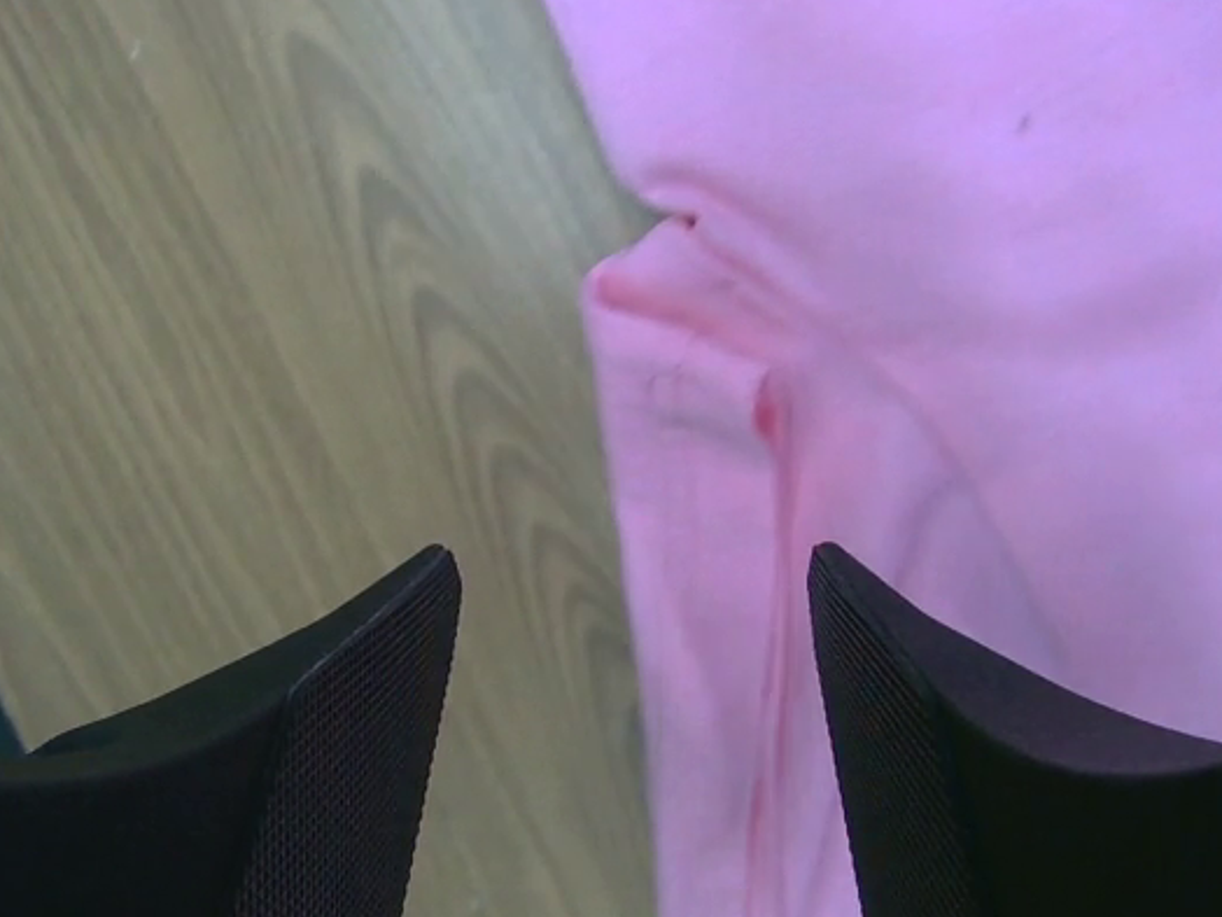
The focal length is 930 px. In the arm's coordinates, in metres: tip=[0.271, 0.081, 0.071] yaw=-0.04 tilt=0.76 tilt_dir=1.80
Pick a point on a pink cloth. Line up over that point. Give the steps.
Pink cloth: at (1013, 302)
Going straight down, the gripper lands at: (701, 499)
Error right in the picture ≈ 0.062 m
Error up in the picture ≈ 0.042 m
Picture right, in the arm's axes = (cos(yaw), sin(yaw)) = (cos(-0.04), sin(-0.04)) = (0.999, -0.040)
Picture up, in the arm's axes = (-sin(yaw), cos(yaw)) = (0.040, 0.999)
Move = error right × picture right + error up × picture up = 0.062 × (0.999, -0.040) + 0.042 × (0.040, 0.999) = (0.064, 0.039) m
New position = tip + move = (0.271, 0.081) + (0.064, 0.039) = (0.335, 0.120) m
Distance to move = √(0.064² + 0.039²) = 0.075 m
Lined up before the move (within 0.02 m)? 0.075 ≥ 0.02, so no
